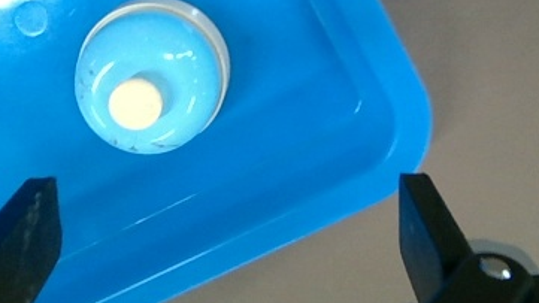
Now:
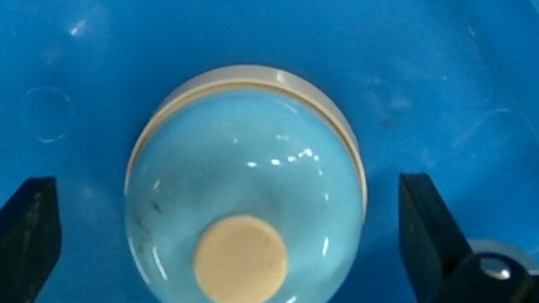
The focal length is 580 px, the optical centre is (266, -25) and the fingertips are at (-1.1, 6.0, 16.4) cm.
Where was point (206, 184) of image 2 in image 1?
[121, 62]
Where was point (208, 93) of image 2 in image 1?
[132, 10]
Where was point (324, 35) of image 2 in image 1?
out of view
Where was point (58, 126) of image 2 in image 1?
[39, 26]
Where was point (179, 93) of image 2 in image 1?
[118, 8]
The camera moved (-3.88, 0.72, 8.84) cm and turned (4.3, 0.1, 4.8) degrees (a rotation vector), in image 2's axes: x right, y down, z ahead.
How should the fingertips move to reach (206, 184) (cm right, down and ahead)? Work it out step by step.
Match in image 1: (121, 62)
Lens distortion: small
Without the rotation = (121, 62) rotated by (-4.3, -0.1, -4.8) degrees = (127, 119)
Shift in x = 127 − 206 = -79 px
Pixels from centre = 127 − 266 = -139 px
Depth = (focal length × move right − pixels from centre × move ahead) ÷ shift = (580 × (-3.88) − (-139) × 8.84) ÷ (-79) = (-2250.4 − (-1228.76)) ÷ (-79) = -1021.64 ÷ (-79) = 12.9 cm
Right of the camera = (x − centre x) × depth ÷ focal length = (206 − 266) × 12.9 ÷ 580 = -1.3 cm
Down from the camera = (y − centre y) × depth ÷ focal length = (184 − (-25)) × 12.9 ÷ 580 = 4.6 cm
Offset = (right, down, depth) − fingertips = (-1.3, 4.6, 12.9) − (-1.1, 6.0, 16.4) = (-0.2, -1.4, -3.5) cm
Between the fingers? maybe
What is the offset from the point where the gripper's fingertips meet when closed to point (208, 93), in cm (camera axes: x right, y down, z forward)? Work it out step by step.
Match in image 1: (132, 10)
Lens distortion: small
Without the rotation = (132, 10) rotated by (-4.3, -0.1, -4.8) degrees = (135, 65)
Shift in x = 135 − 208 = -73 px
Pixels from centre = 135 − 266 = -131 px
Depth = (focal length × move right − pixels from centre × move ahead) ÷ shift = (580 × (-3.88) − (-131) × 8.84) ÷ (-73) = (-2250.4 − (-1158.04)) ÷ (-73) = -1092.36 ÷ (-73) = 15.0 cm
Right of the camera = (x − centre x) × depth ÷ focal length = (208 − 266) × 15.0 ÷ 580 = -1.5 cm
Down from the camera = (y − centre y) × depth ÷ focal length = (93 − (-25)) × 15.0 ÷ 580 = 3.1 cm
Offset = (right, down, depth) − fingertips = (-1.5, 3.1, 15.0) − (-1.1, 6.0, 16.4) = (-0.4, -2.9, -1.4) cm
Between the fingers? no
